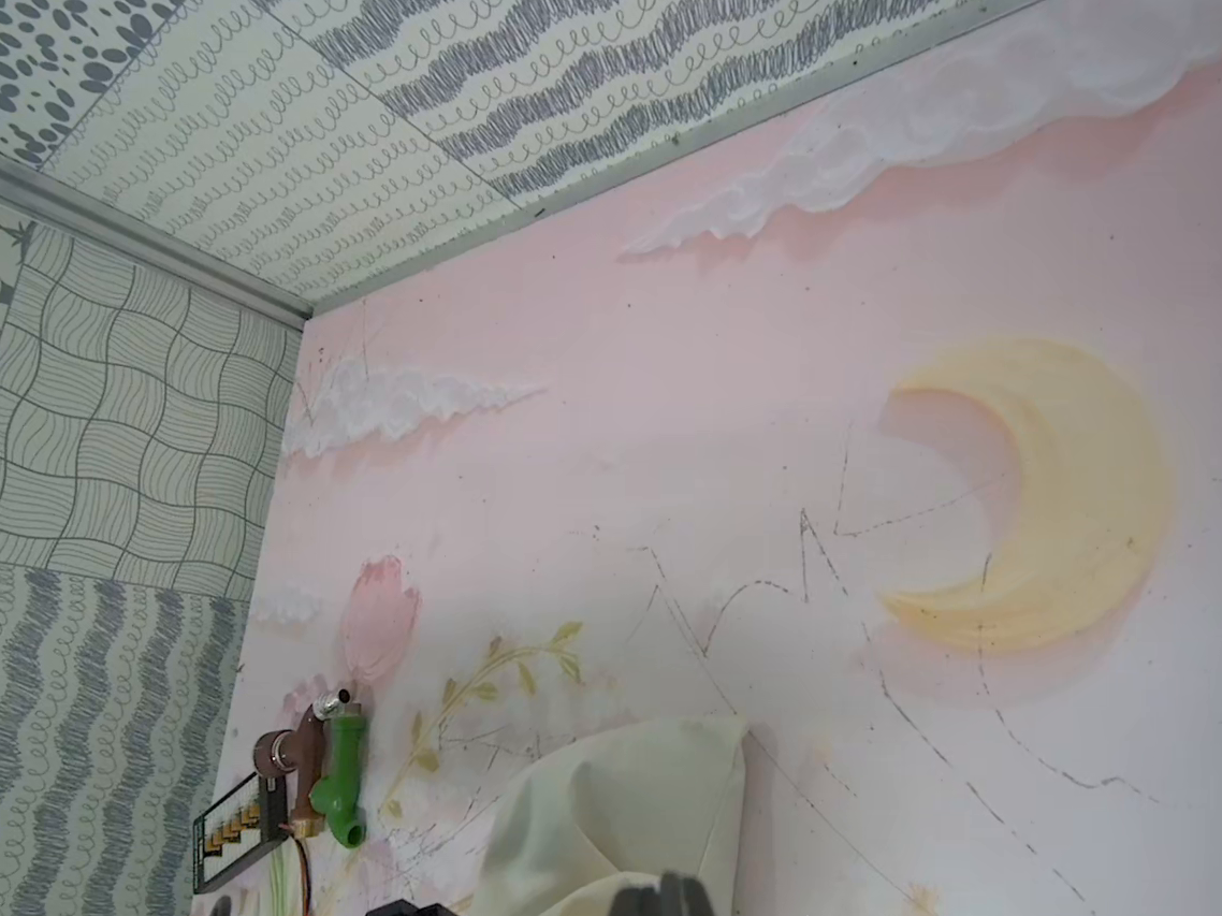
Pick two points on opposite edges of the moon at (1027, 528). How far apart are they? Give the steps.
Real size ≈ 14.4 cm
Endpoints: (1020, 649), (1040, 341)
Apparent size = sqrt((1040 - 1020)^2 + (649 - 341)^2) = 309 px
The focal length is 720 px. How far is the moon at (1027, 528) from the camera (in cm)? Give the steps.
Distance from the camera = focal length * real size / apparent size = 720 * 14.4 / 309 = 33.6 cm
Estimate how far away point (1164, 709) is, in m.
0.302
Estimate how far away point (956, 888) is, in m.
0.333
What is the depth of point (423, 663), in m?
0.598
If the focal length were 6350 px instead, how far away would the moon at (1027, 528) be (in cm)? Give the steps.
Distance from the camera = focal length * real size / apparent size = 6350 * 14.4 / 309 = 295.9 cm
